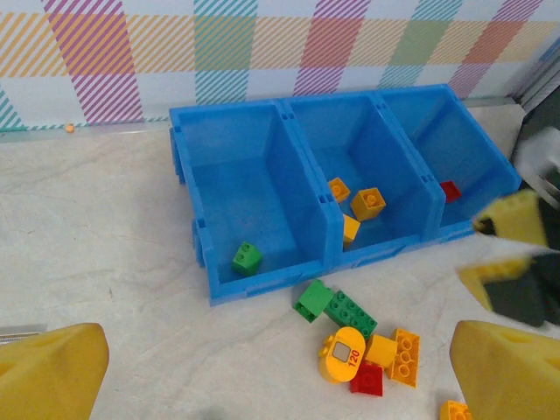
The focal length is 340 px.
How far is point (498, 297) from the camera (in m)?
0.26
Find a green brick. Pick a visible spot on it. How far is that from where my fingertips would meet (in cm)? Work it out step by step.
Where the fingertips would meet: pixel (278, 341), depth ≈ 9.3 cm
Green brick: pixel (247, 257), depth ≈ 43.8 cm
Forward = object depth - fingertip depth = 43.8 - 9.3 = 34.5 cm
Right of the fingertips ≈ -3.6 cm
Down from the fingertips ≈ 2.4 cm
Distance = √(forward² + right² + down²) = √(34.5² + (-3.6)² + 2.4²) = 34.8 cm
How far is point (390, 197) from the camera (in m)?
0.52
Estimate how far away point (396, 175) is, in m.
0.49
